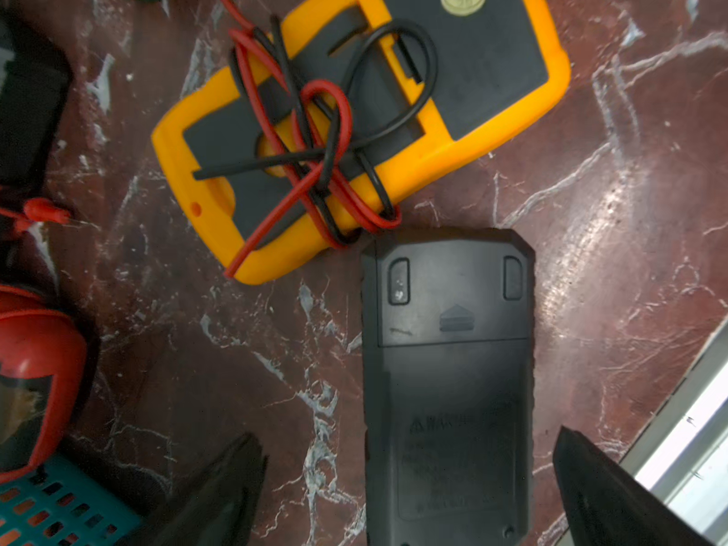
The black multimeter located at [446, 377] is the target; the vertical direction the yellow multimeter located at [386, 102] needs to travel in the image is down.
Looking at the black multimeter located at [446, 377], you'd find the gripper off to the left in this shot.
